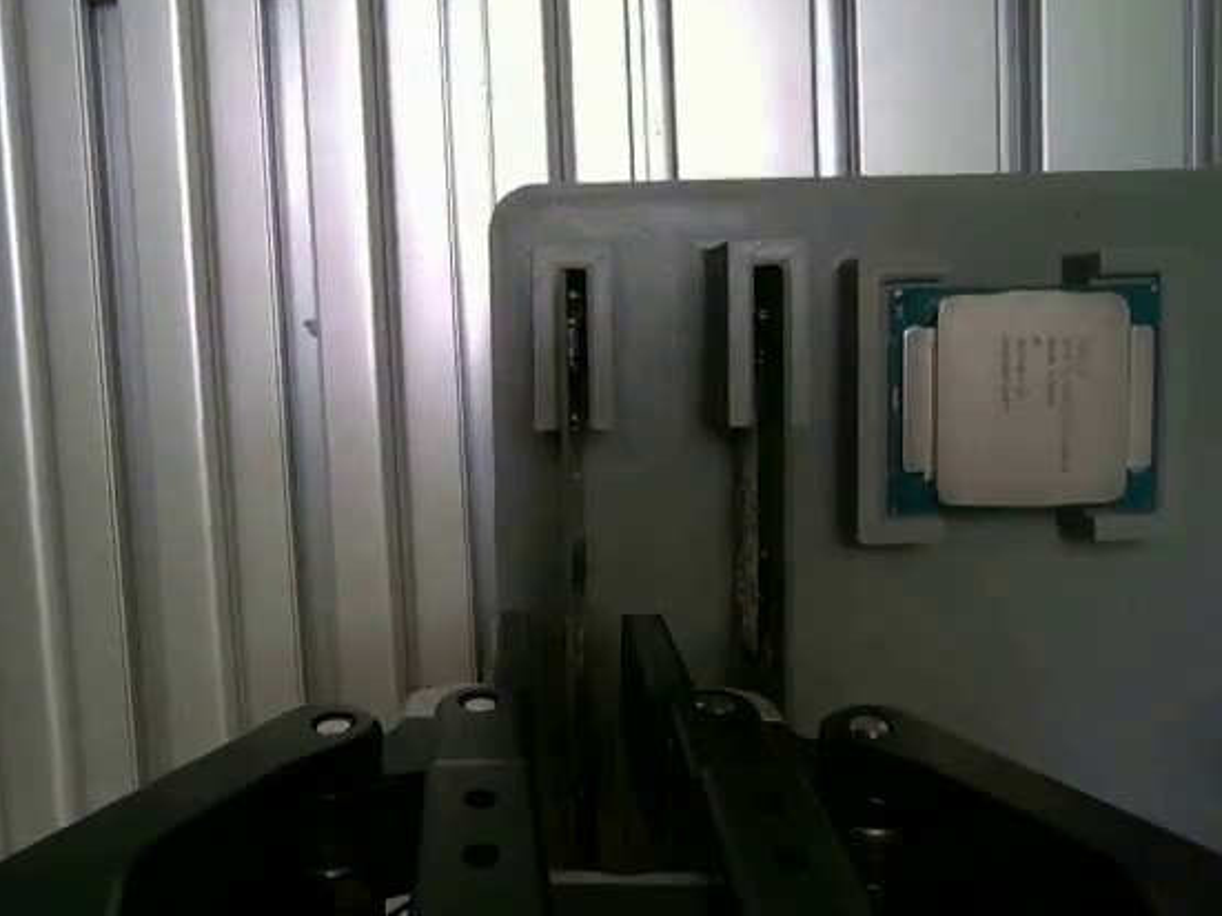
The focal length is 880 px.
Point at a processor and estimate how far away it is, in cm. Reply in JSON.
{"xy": [1027, 395], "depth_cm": 17.0}
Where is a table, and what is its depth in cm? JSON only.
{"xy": [247, 293], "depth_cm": 19.7}
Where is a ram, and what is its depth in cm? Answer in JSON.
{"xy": [573, 387], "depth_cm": 16.5}
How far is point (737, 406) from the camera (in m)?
0.16
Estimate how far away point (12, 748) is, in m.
0.20
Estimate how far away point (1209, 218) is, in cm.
18.1
